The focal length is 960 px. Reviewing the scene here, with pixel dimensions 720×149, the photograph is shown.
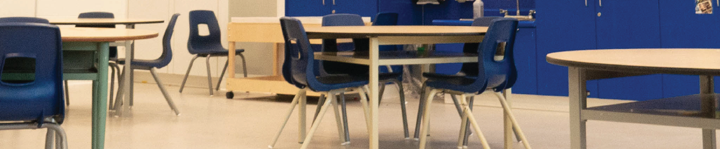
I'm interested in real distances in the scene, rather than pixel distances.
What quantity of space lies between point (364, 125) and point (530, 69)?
2054 mm

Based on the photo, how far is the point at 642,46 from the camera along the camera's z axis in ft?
22.9

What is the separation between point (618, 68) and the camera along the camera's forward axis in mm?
2019

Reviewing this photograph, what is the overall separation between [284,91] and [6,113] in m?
4.31

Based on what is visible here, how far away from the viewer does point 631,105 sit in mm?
2205

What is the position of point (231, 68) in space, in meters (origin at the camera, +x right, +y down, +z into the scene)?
(-1.00, -0.04, 7.44)

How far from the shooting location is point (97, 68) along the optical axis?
122 inches

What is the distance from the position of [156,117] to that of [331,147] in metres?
1.79

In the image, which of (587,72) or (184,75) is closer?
(587,72)

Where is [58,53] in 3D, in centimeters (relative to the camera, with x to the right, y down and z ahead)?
(-92, -6, 288)

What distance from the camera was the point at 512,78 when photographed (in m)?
4.51

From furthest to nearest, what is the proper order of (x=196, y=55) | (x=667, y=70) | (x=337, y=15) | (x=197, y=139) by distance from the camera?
(x=196, y=55) → (x=337, y=15) → (x=197, y=139) → (x=667, y=70)

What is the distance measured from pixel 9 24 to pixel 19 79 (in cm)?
26

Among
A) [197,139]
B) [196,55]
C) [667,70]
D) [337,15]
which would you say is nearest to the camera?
[667,70]

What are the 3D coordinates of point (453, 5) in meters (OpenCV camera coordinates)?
(0.81, -0.60, 8.41)

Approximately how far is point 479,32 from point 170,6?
491 cm

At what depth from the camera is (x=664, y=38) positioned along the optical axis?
697 centimetres

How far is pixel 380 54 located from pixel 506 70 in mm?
595

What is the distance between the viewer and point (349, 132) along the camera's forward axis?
5.39 meters

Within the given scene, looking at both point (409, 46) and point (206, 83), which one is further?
point (206, 83)

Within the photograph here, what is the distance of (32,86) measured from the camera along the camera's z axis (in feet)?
9.39

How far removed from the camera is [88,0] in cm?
872

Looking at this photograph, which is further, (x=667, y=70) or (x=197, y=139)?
(x=197, y=139)
